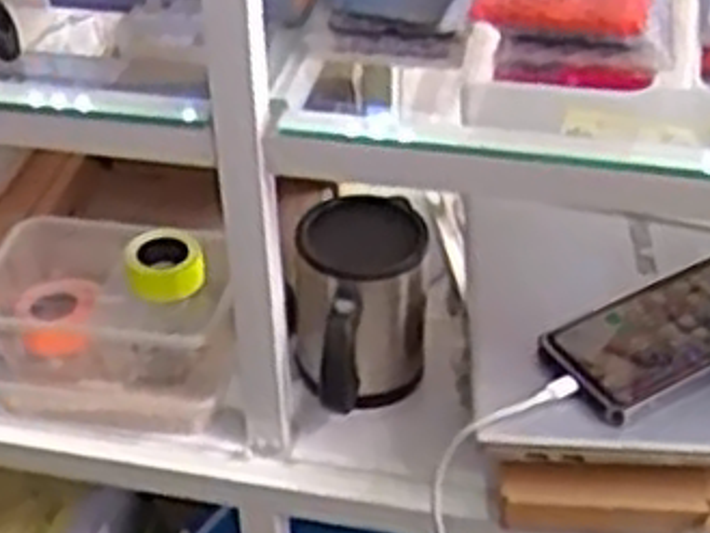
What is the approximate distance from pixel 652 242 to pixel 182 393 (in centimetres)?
32.9

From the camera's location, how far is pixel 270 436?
0.89m

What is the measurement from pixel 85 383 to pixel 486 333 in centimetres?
27.0

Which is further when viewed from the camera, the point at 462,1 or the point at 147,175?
the point at 147,175

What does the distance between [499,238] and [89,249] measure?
0.904ft

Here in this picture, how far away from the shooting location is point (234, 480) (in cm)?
90.0

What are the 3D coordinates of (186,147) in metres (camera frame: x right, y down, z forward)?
(-0.095, -0.067, 0.776)

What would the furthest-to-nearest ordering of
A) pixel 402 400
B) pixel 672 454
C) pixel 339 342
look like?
pixel 402 400, pixel 339 342, pixel 672 454

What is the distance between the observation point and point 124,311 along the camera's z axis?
904 mm

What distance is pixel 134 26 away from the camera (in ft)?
2.73

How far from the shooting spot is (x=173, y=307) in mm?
888

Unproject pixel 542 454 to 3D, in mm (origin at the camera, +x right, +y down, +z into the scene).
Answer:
(108, 108, 803)

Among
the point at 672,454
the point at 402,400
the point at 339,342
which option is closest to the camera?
the point at 672,454

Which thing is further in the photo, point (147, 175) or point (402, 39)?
point (147, 175)

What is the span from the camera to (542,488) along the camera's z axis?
0.83 meters

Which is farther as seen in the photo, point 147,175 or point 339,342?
point 147,175

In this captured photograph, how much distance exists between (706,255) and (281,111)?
30.3 centimetres

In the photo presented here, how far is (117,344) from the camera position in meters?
0.91

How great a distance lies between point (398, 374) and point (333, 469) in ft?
0.28

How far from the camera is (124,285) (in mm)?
908

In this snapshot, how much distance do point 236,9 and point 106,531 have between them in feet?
1.83

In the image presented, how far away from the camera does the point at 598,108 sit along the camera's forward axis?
1015mm

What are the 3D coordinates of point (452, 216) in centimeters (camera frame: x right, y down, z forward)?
(7.3, -3.8, 104.7)
